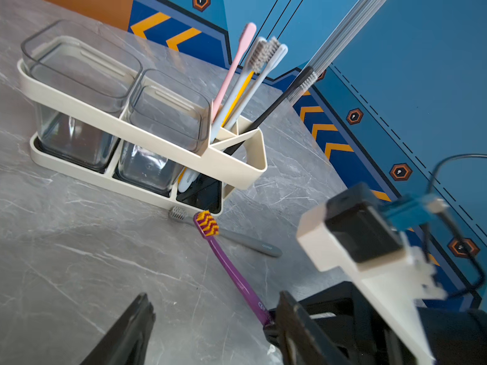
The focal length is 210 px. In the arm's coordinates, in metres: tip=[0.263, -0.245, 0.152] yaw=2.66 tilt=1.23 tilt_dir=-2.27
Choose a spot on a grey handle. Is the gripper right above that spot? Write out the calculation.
Grey handle: at (251, 243)
Going straight down, the gripper lands at: (135, 337)
Gap right in the picture ≈ 0.137 m
Gap up in the picture ≈ 0.111 m
Picture right, in the arm's axes = (cos(yaw), sin(yaw)) = (cos(2.66), sin(2.66)) = (-0.886, 0.463)
Picture up, in the arm's axes = (-sin(yaw), cos(yaw)) = (-0.463, -0.886)
Move = gap right × picture right + gap up × picture up = 0.137 × (-0.886, 0.463) + 0.111 × (-0.463, -0.886) = (-0.173, -0.035) m
New position = tip + move = (0.263, -0.245) + (-0.173, -0.035) = (0.090, -0.280) m
Distance to move = √((-0.173)² + (-0.035)²) = 0.177 m
Lined up (within 0.02 m)? 0.177 ≥ 0.02, so no
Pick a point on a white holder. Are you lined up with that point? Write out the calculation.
White holder: at (208, 160)
Going straight down, the gripper lands at: (135, 337)
Gap right in the picture ≈ 0.014 m
Gap up in the picture ≈ 0.126 m
Picture right, in the arm's axes = (cos(yaw), sin(yaw)) = (cos(2.66), sin(2.66)) = (-0.886, 0.463)
Picture up, in the arm's axes = (-sin(yaw), cos(yaw)) = (-0.463, -0.886)
Move = gap right × picture right + gap up × picture up = 0.014 × (-0.886, 0.463) + 0.126 × (-0.463, -0.886) = (-0.071, -0.105) m
New position = tip + move = (0.263, -0.245) + (-0.071, -0.105) = (0.192, -0.350) m
Distance to move = √((-0.071)² + (-0.105)²) = 0.127 m
Lined up (within 0.02 m)? 0.127 ≥ 0.02, so no
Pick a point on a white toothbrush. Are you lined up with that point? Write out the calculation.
White toothbrush: at (279, 48)
Going straight down, the gripper lands at: (135, 337)
Gap right in the picture ≈ 0.027 m
Gap up in the picture ≈ 0.172 m
Picture right, in the arm's axes = (cos(yaw), sin(yaw)) = (cos(2.66), sin(2.66)) = (-0.886, 0.463)
Picture up, in the arm's axes = (-sin(yaw), cos(yaw)) = (-0.463, -0.886)
Move = gap right × picture right + gap up × picture up = 0.027 × (-0.886, 0.463) + 0.172 × (-0.463, -0.886) = (-0.104, -0.140) m
New position = tip + move = (0.263, -0.245) + (-0.104, -0.140) = (0.159, -0.385) m
Distance to move = √((-0.104)² + (-0.140)²) = 0.174 m
Lined up (within 0.02 m)? 0.174 ≥ 0.02, so no
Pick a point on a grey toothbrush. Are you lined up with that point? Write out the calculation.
Grey toothbrush: at (179, 215)
Going straight down, the gripper lands at: (135, 337)
Gap right in the picture ≈ 0.022 m
Gap up in the picture ≈ 0.116 m
Picture right, in the arm's axes = (cos(yaw), sin(yaw)) = (cos(2.66), sin(2.66)) = (-0.886, 0.463)
Picture up, in the arm's axes = (-sin(yaw), cos(yaw)) = (-0.463, -0.886)
Move = gap right × picture right + gap up × picture up = 0.022 × (-0.886, 0.463) + 0.116 × (-0.463, -0.886) = (-0.073, -0.093) m
New position = tip + move = (0.263, -0.245) + (-0.073, -0.093) = (0.190, -0.338) m
Distance to move = √((-0.073)² + (-0.093)²) = 0.118 m
Lined up (within 0.02 m)? 0.118 ≥ 0.02, so no
